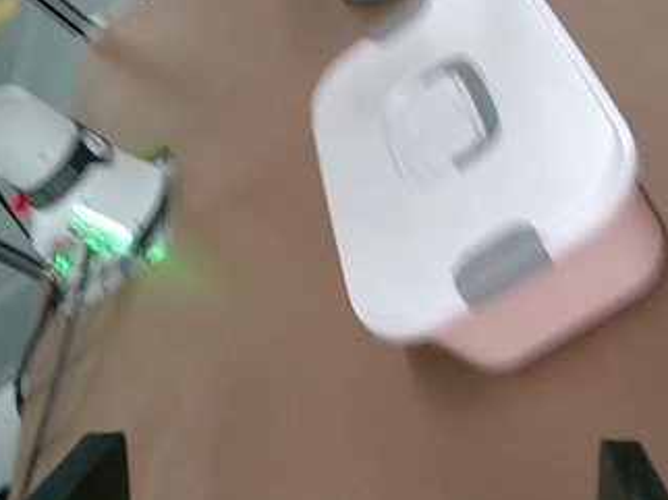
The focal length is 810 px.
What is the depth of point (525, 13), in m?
0.649
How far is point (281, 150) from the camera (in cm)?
103.0
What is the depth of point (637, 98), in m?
0.749
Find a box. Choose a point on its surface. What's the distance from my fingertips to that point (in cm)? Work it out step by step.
Where the fingertips would meet: pixel (371, 457), depth ≈ 16.4 cm
Box: pixel (494, 225), depth ≈ 54.8 cm
Forward = object depth − fingertip depth = 54.8 − 16.4 = 38.4 cm
Right of the fingertips ≈ 5.9 cm
Down from the fingertips ≈ -1.9 cm
Total distance = √(forward² + right² + down²) = √(38.4² + 5.9² + (-1.9)²) = 38.9 cm
